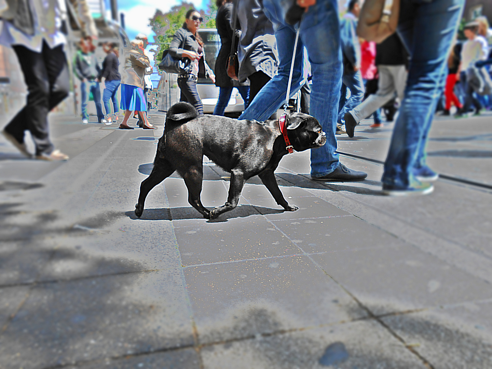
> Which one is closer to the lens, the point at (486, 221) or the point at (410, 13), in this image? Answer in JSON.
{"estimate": "point at (410, 13)"}
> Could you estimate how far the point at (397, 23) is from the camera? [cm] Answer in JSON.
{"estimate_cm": 305}
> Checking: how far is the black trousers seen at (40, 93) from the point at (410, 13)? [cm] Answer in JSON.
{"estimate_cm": 213}
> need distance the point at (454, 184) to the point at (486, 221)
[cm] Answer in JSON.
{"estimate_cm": 40}
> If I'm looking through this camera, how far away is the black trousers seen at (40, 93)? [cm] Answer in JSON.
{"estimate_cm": 339}
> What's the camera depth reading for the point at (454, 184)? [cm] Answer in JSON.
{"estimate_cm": 328}
